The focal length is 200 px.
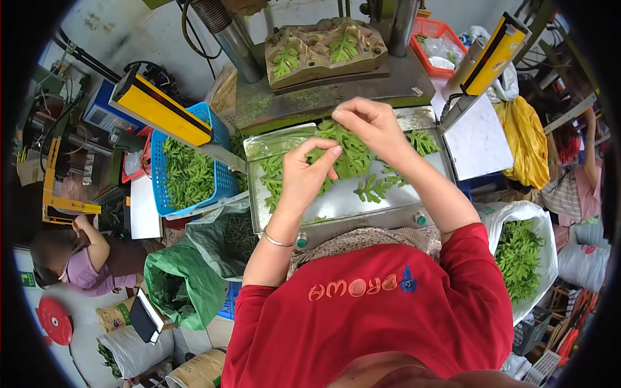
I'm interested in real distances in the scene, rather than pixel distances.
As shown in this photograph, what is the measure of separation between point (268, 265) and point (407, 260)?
218 millimetres

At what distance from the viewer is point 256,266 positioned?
0.32 m

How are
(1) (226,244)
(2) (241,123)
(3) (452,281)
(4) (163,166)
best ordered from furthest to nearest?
(1) (226,244)
(4) (163,166)
(2) (241,123)
(3) (452,281)

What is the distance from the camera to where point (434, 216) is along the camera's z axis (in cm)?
29.8

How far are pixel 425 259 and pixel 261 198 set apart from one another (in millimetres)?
396

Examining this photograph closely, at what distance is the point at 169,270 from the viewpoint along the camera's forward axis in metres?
0.57

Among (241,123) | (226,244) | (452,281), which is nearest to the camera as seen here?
(452,281)

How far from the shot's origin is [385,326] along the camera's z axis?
6.60 inches

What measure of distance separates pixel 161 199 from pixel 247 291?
20.76 inches

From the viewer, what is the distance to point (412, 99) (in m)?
0.37

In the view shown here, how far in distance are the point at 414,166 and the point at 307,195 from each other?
0.15 m

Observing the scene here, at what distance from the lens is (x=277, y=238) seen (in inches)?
11.83

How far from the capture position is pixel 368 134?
237 mm

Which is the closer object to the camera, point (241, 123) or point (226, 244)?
point (241, 123)

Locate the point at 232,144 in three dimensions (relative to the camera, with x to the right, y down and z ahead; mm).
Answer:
(-340, -205, 762)

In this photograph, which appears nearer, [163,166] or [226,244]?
[163,166]

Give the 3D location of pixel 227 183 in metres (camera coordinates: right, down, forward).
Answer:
(-0.289, -0.036, 0.622)

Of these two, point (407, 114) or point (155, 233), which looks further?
point (155, 233)

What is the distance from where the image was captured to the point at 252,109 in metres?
0.41

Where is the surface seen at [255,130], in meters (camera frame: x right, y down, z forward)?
(-0.133, -0.146, 0.427)

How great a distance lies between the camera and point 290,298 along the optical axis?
0.798 ft

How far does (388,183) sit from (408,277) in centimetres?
26.6

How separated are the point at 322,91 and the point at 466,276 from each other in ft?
1.41
